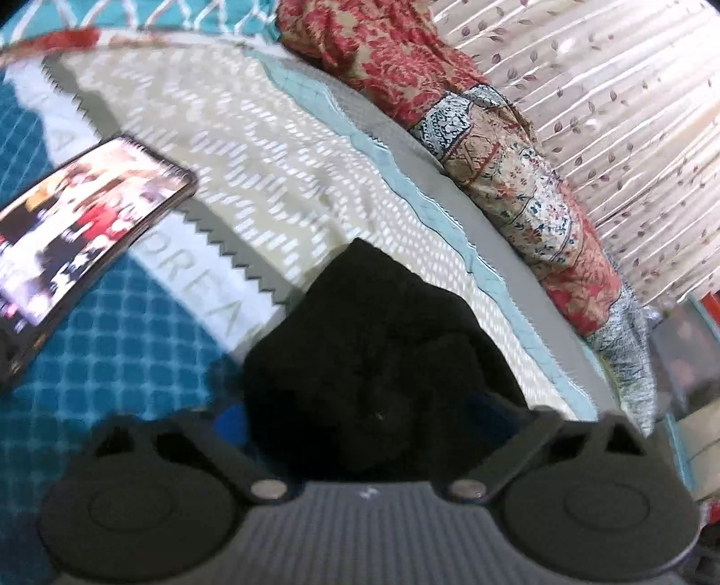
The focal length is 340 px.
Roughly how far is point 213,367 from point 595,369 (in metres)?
0.880

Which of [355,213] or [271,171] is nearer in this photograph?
[271,171]

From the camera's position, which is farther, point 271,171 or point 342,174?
point 342,174

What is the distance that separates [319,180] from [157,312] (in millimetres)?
188

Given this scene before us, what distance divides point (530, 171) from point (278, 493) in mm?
733

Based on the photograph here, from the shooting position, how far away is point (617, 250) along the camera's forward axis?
114.9 cm

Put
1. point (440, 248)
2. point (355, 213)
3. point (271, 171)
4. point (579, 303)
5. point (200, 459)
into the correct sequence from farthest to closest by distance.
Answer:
1. point (579, 303)
2. point (440, 248)
3. point (355, 213)
4. point (271, 171)
5. point (200, 459)

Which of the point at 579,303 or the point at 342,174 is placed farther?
the point at 579,303

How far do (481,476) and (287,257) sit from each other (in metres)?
0.160

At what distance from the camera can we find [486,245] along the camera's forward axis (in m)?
0.525

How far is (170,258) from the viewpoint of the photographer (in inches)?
5.61

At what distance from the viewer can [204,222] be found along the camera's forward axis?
0.169 meters

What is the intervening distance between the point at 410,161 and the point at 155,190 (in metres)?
0.429

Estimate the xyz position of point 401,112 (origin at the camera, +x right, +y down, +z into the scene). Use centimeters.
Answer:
(7.3, -32.6, 54.7)

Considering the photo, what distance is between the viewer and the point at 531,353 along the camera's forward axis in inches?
16.79

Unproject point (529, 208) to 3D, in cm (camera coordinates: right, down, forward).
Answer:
(33.2, -16.9, 59.2)

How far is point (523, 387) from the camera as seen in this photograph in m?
0.344

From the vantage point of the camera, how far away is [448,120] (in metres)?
0.552

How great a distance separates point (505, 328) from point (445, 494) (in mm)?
375

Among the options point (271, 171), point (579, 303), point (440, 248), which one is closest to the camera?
point (271, 171)

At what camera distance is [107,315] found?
0.107 meters

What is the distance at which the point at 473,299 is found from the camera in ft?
1.203

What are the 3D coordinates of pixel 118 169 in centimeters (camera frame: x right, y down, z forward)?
(-13.3, -7.0, 14.2)
